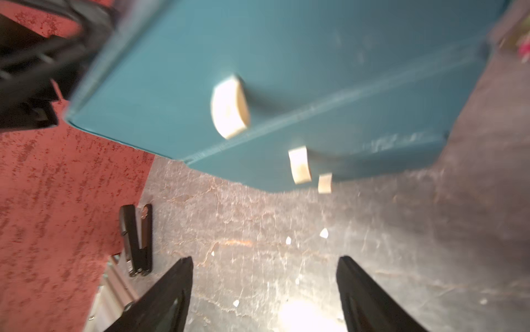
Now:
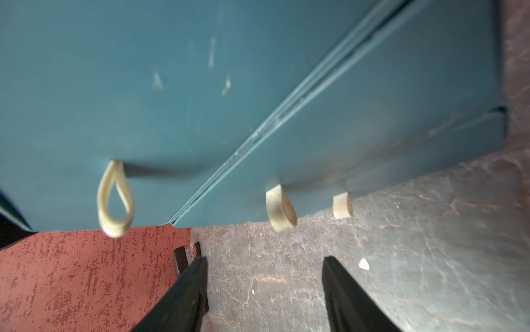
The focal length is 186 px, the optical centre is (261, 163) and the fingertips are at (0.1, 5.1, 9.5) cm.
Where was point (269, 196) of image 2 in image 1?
[292, 154]
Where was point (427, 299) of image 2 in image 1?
[363, 258]
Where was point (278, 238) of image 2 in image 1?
[251, 208]
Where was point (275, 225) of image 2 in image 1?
[296, 177]
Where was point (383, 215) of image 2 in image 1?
[347, 199]
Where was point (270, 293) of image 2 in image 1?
[232, 254]
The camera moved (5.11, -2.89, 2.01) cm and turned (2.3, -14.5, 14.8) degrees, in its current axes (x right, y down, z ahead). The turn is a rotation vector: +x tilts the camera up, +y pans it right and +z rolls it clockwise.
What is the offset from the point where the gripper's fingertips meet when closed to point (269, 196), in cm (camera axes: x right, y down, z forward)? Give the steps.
In image 1: (292, 154)
Lens distortion: small
Without the rotation = (292, 154) rotated by (-2.3, 14.5, -14.8) degrees = (340, 146)
Parallax in x = 340 − 269 = 71 px
Pixels from centre = 340 − 261 = 79 px
Depth = (focal length × move right − pixels from centre × move ahead) / parallax = (186 × 5.11 − 79 × 2.01) / 71 = (950.46 − 158.79) / 71 = 791.67 / 71 = 11.2 cm
Right of the camera ≈ 0.4 cm
Down from the camera ≈ 1.8 cm
From the fingertips = (right, down, depth) − fingertips = (0.4, 1.8, 11.2) − (0.1, 5.1, 9.5) = (0.3, -3.3, 1.7) cm
Is that point where the fingertips would close? no
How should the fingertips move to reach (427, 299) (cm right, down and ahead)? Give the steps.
In image 1: (363, 258)
Lens distortion: small
Without the rotation = (363, 258) rotated by (-2.3, 14.5, -14.8) degrees = (469, 247)
Parallax in y = 247 − 299 = -52 px
Pixels from centre = 247 − 163 = 84 px
Depth = (focal length × move down − pixels from centre × move ahead) / parallax = (186 × (-2.89) − 84 × 2.01) / (-52) = (-537.54 − 168.84) / (-52) = -706.38 / (-52) = 13.6 cm
Right of the camera ≈ 12.1 cm
Down from the camera ≈ 9.3 cm
From the fingertips = (right, down, depth) − fingertips = (12.1, 9.3, 13.6) − (0.1, 5.1, 9.5) = (12.0, 4.2, 4.1) cm
Is that point where the fingertips would close? no
